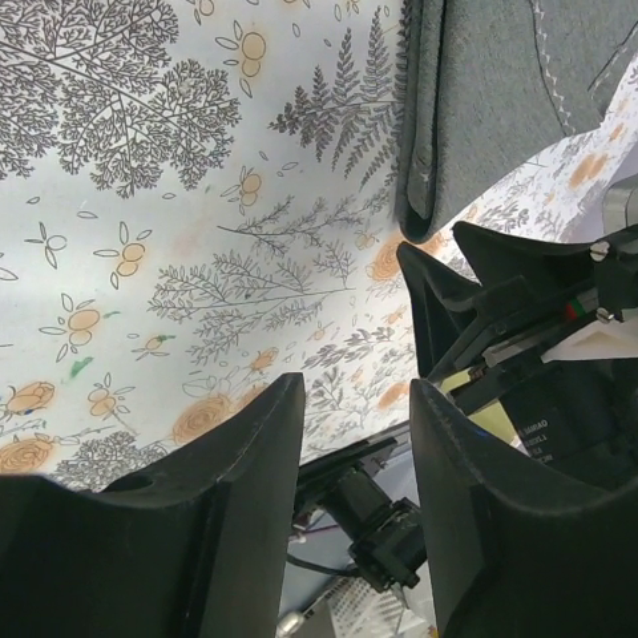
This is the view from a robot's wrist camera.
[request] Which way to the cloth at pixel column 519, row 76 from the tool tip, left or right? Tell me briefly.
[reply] Should be right.
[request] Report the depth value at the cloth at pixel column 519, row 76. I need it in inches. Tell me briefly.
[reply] Around 12.9 inches.
